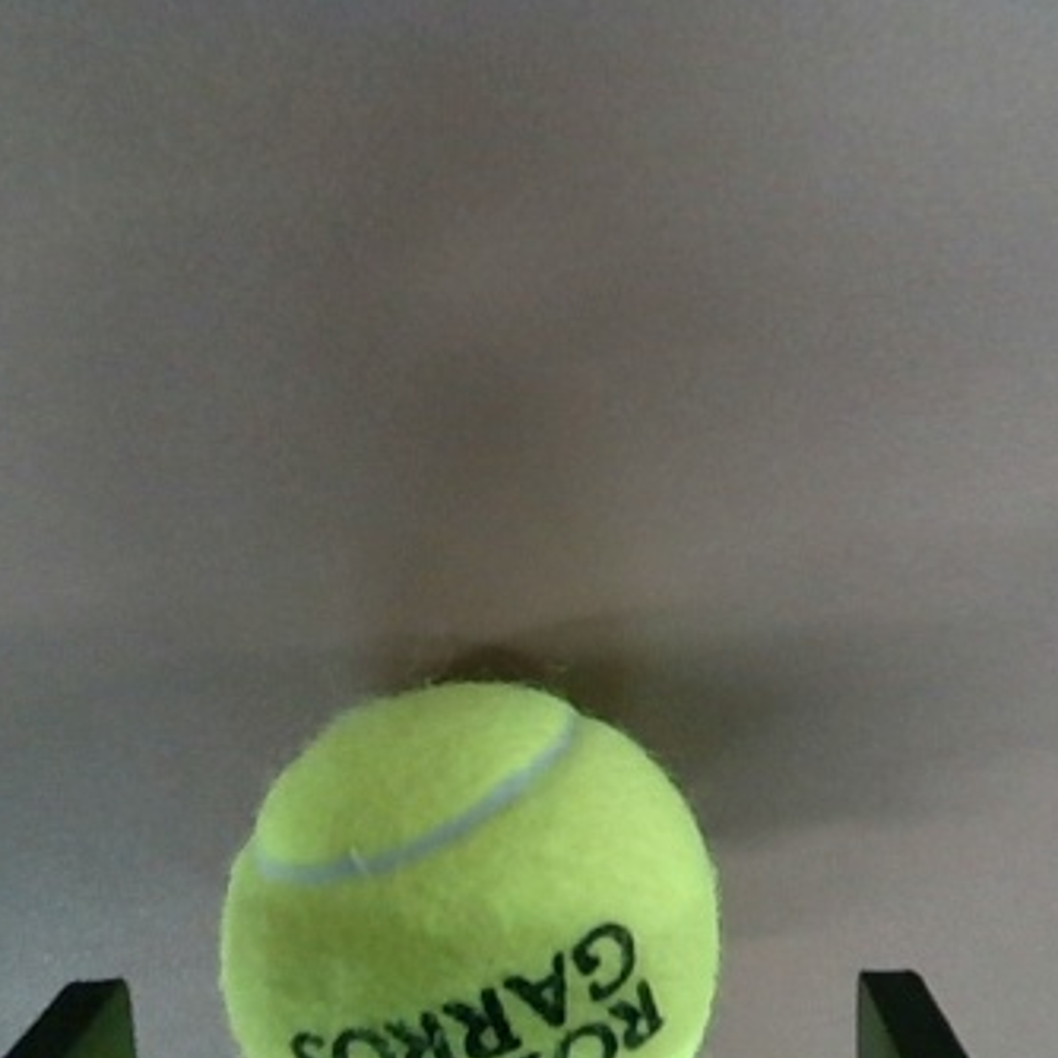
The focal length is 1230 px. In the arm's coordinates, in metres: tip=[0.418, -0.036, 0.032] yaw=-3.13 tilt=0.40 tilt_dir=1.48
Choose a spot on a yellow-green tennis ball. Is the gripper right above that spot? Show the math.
Yellow-green tennis ball: at (467, 958)
Going straight down, the gripper lands at: (496, 996)
Offset right in the picture ≈ 0.000 m
Offset up in the picture ≈ 0.028 m
Picture right, in the arm's axes = (cos(yaw), sin(yaw)) = (cos(-3.13), sin(-3.13)) = (-1.000, -0.012)
Picture up, in the arm's axes = (-sin(yaw), cos(yaw)) = (0.012, -1.000)
Move = offset right × picture right + offset up × picture up = 0.000 × (-1.000, -0.012) + 0.028 × (0.012, -1.000) = (0.000, -0.028) m
Goal = tip + move = (0.418, -0.036) + (0.000, -0.028) = (0.418, -0.064) m
Length of the move = √(0.000² + (-0.028)²) = 0.028 m
Lined up (within 0.02 m)? 0.028 ≥ 0.02, so no
